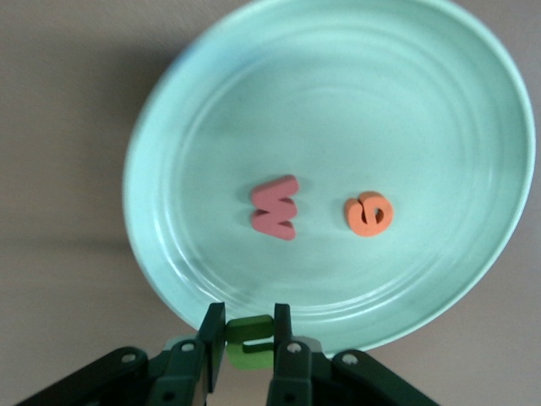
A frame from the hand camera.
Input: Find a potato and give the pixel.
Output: I don't see any potato in this image.
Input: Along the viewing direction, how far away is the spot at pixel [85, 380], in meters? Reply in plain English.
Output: Looks like 0.100 m.
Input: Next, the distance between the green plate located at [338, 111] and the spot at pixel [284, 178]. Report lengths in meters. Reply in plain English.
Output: Roughly 0.043 m in a straight line.
